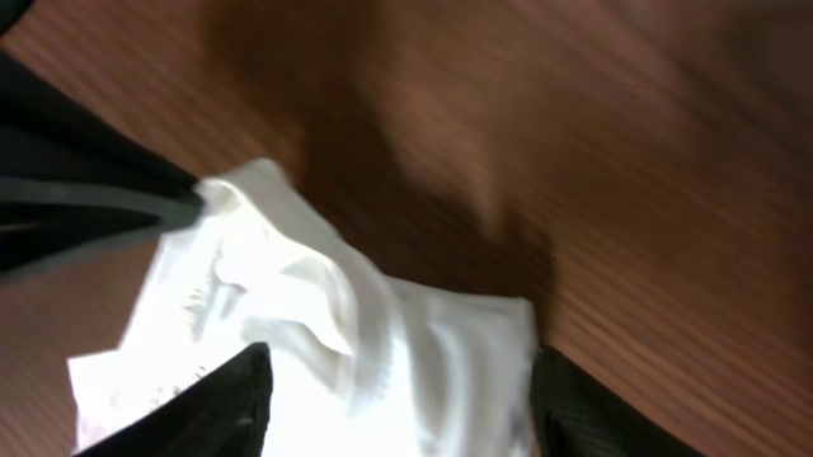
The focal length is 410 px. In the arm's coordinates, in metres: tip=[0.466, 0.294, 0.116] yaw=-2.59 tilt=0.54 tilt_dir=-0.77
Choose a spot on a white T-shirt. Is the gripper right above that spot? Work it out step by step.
White T-shirt: at (380, 343)
Going straight down, the gripper lands at: (424, 338)
Error right in the image ≈ -0.014 m
Error up in the image ≈ -0.001 m
Image right, in the arm's axes = (cos(yaw), sin(yaw)) = (cos(-2.59), sin(-2.59)) = (-0.852, -0.524)
Image up, in the arm's axes = (-sin(yaw), cos(yaw)) = (0.524, -0.852)
Move = error right · image right + error up · image up = -0.014 · (-0.852, -0.524) + (-0.001) · (0.524, -0.852) = (0.011, 0.008) m
New position = tip + move = (0.466, 0.294) + (0.011, 0.008) = (0.477, 0.302) m
Length of the move = √(0.011² + 0.008²) = 0.014 m
Lined up (within 0.02 m)? 0.014 < 0.02, so yes
